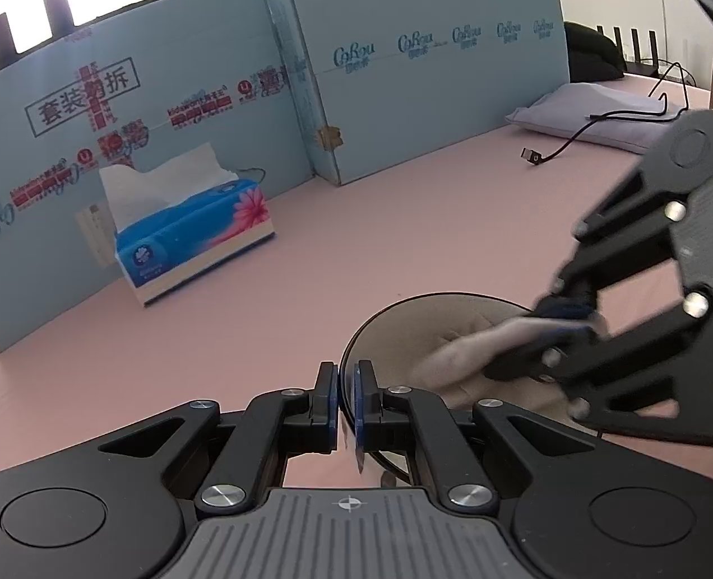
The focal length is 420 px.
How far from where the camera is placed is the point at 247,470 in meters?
0.069

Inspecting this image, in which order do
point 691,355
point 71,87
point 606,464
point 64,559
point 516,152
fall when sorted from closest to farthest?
point 64,559 < point 606,464 < point 691,355 < point 71,87 < point 516,152

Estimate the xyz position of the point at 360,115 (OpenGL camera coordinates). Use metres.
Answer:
(0.005, 0.207, -0.470)

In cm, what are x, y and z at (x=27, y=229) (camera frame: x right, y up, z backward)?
(-36.1, 6.2, -35.2)

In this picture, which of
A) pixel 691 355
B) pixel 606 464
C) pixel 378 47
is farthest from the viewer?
pixel 378 47

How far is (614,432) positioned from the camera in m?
0.112

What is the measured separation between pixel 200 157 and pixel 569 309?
1.396ft

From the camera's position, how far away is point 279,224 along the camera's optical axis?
45.5 centimetres

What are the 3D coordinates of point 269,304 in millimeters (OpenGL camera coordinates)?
(-71, -12, -335)

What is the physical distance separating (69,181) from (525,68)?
64.6cm

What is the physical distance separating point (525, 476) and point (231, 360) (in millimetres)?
253

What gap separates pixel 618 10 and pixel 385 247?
2.045m

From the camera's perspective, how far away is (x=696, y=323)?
9.6cm

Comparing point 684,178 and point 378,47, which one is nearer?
point 684,178

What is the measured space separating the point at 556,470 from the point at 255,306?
0.298 meters

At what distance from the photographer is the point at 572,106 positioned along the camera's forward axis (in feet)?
1.654

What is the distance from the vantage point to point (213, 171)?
0.452 m

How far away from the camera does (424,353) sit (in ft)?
0.614

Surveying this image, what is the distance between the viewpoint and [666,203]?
0.417 feet

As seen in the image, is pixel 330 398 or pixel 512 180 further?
pixel 512 180

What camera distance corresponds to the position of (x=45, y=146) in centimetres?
33.6

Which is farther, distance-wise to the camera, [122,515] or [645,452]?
[645,452]

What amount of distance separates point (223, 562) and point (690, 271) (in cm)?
14.5
